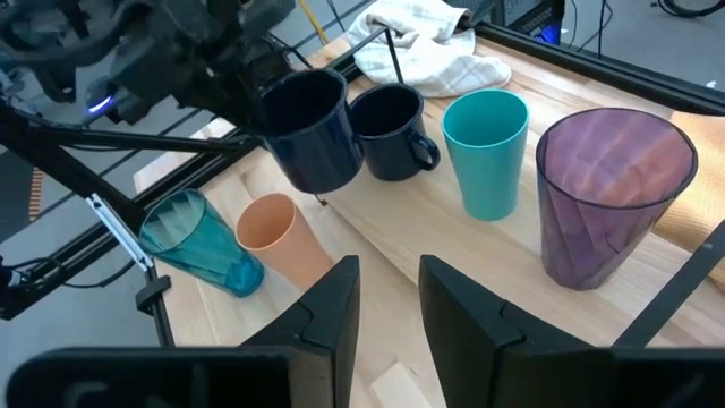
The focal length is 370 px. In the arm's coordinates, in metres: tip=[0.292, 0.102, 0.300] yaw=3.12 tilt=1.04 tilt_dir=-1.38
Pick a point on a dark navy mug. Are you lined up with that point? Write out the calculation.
Dark navy mug: pixel (306, 132)
Where the gripper would land if lowered vertically: below the picture
Gap right in the picture: about -0.095 m
Gap up in the picture: about 0.196 m
Picture right, in the arm's axes = (cos(yaw), sin(yaw)) = (cos(3.12), sin(3.12)) = (-1.000, 0.022)
Picture up, in the arm's axes = (-sin(yaw), cos(yaw)) = (-0.022, -1.000)
Move = gap right * picture right + gap up * picture up = -0.095 * (-1.000, 0.022) + 0.196 * (-0.022, -1.000) = (0.091, -0.198) m
Target = tip + move = (0.292, 0.102) + (0.091, -0.198) = (0.383, -0.096) m
Length of the move = sqrt(0.091^2 + (-0.198)^2) = 0.218 m
Lined up (within 0.02 m)? 0.218 >= 0.02, so no
